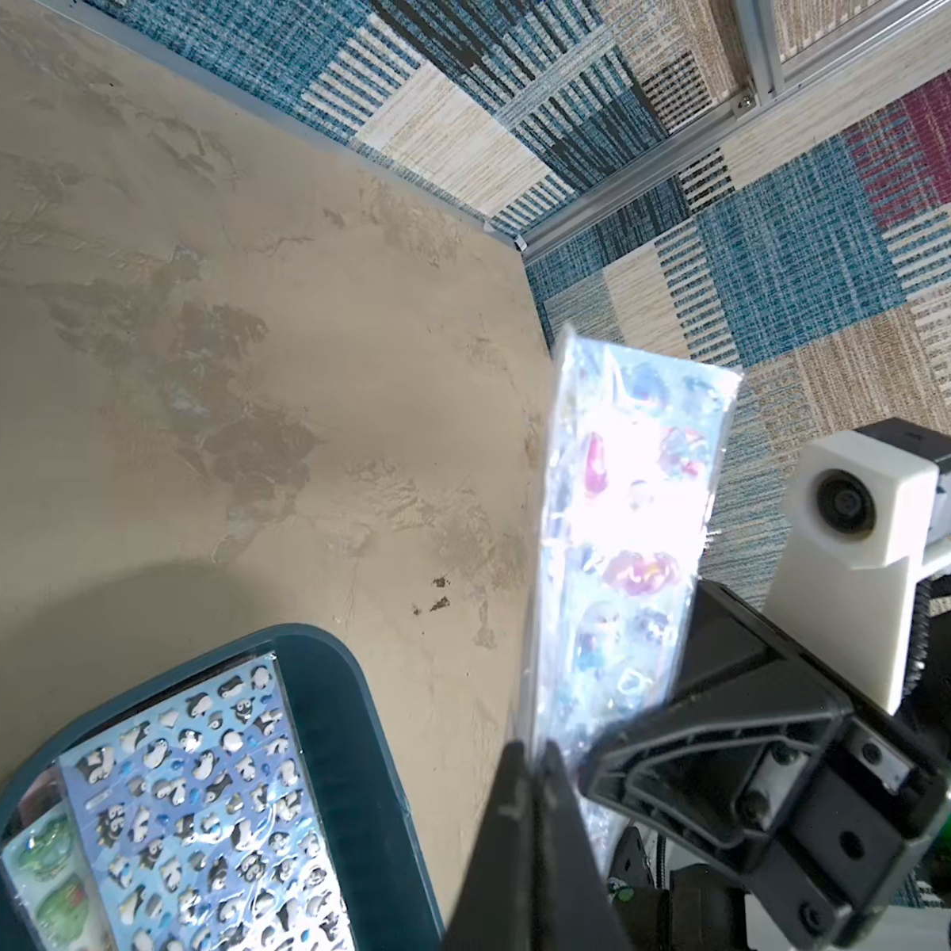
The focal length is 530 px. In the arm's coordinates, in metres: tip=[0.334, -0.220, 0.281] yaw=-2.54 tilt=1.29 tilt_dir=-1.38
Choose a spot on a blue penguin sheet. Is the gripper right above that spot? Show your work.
Blue penguin sheet: pixel (191, 803)
Going straight down, the gripper lands at: (60, 811)
Offset right in the image ≈ 0.048 m
Offset up in the image ≈ 0.005 m
Image right, in the arm's axes = (cos(yaw), sin(yaw)) = (cos(-2.54), sin(-2.54)) = (-0.824, -0.566)
Image up, in the arm's axes = (-sin(yaw), cos(yaw)) = (0.566, -0.824)
Move = offset right × image right + offset up × image up = 0.048 × (-0.824, -0.566) + 0.005 × (0.566, -0.824) = (-0.037, -0.031) m
Target = tip + move = (0.334, -0.220) + (-0.037, -0.031) = (0.297, -0.251) m
Length of the move = √((-0.037)² + (-0.031)²) = 0.048 m
Lined up (within 0.02 m)? 0.048 ≥ 0.02, so no
